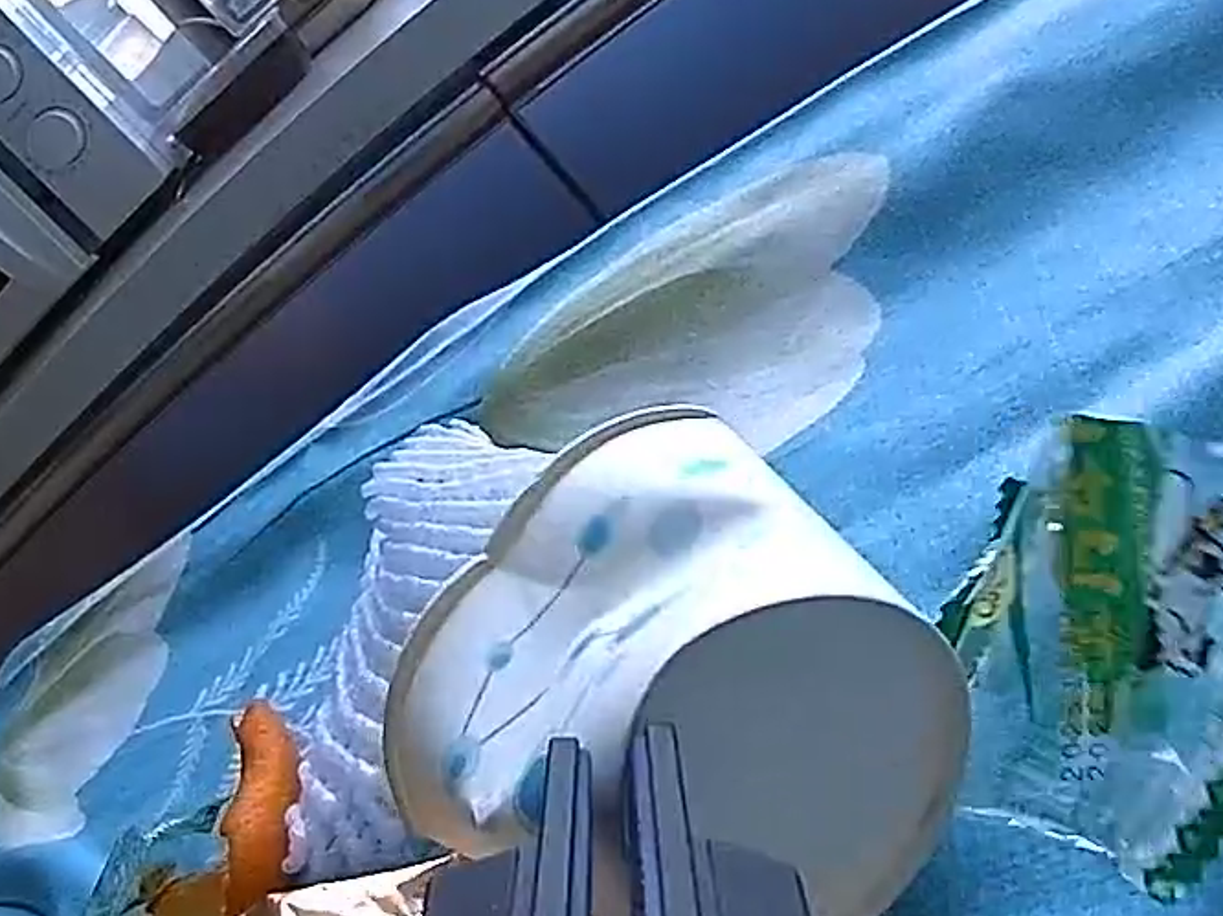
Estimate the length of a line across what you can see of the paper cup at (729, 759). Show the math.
True size ~ 7.1 cm
Edges: (483, 556), (893, 895)
Size in the image = sqrt((893 - 483)**2 + (895 - 556)**2) = 532 px
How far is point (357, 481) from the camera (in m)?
0.361
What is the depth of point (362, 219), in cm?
61.7
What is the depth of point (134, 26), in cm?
90.5
